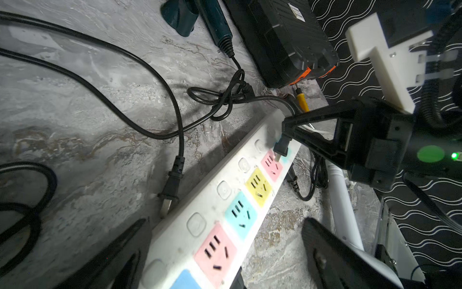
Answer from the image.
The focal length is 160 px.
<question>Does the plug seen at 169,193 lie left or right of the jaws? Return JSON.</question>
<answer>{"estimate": "left"}</answer>
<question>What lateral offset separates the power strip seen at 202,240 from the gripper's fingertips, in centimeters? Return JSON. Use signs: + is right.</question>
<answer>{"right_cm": -2.1}</answer>
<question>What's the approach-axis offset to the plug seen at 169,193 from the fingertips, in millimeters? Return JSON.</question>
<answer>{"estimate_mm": 48}</answer>
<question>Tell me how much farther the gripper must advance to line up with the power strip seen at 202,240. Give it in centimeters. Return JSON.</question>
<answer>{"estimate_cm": 2.1}</answer>
